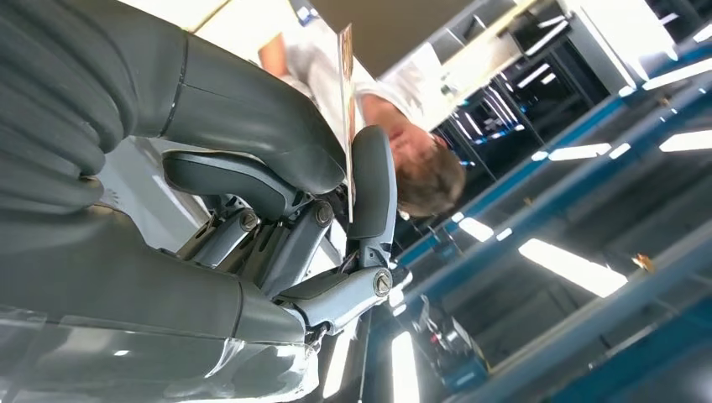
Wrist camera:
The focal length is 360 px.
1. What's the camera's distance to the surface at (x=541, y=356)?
207.6 centimeters.
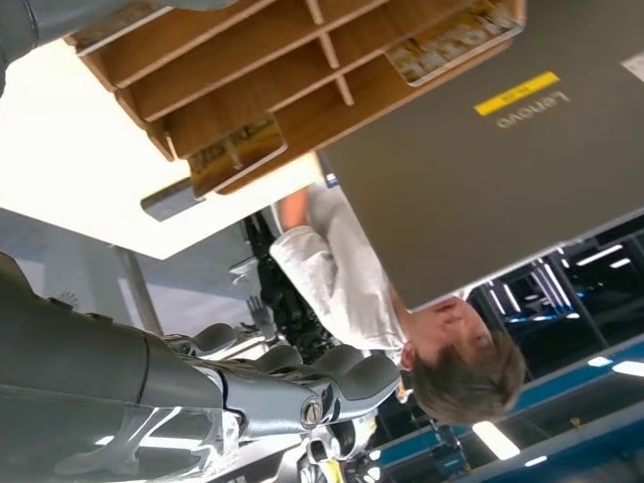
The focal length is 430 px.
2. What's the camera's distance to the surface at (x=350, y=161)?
39.5 centimeters.
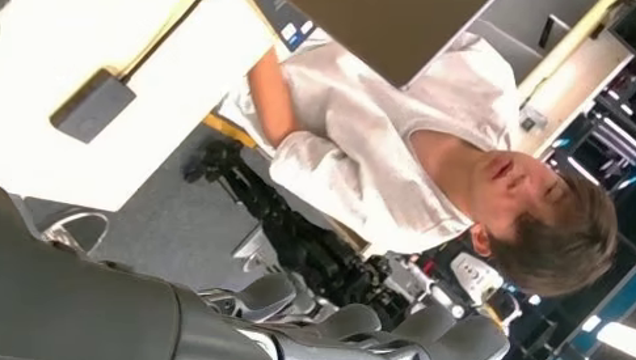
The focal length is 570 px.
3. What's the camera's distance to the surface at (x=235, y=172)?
228.4 centimeters.
